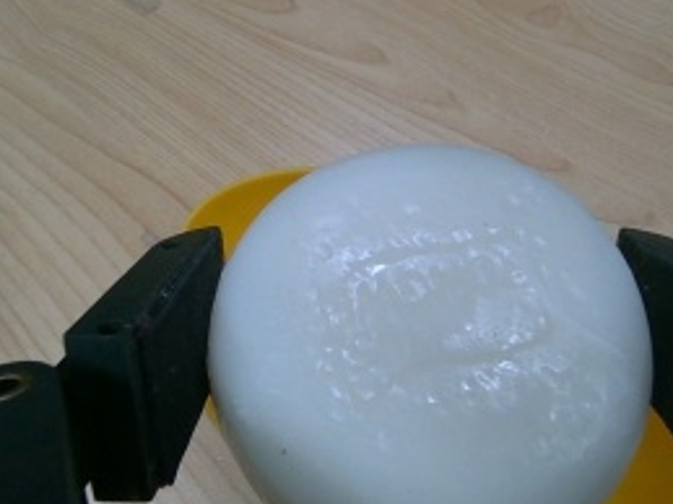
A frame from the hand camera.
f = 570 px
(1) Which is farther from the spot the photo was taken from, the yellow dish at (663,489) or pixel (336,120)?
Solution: pixel (336,120)
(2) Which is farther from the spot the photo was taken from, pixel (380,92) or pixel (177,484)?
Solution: pixel (380,92)
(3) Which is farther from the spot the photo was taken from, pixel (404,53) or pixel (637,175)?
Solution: pixel (404,53)
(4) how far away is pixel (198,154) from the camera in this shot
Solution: 8.5 inches
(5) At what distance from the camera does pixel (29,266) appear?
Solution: 8.1 inches
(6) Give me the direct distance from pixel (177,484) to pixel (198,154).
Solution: 4.5 inches
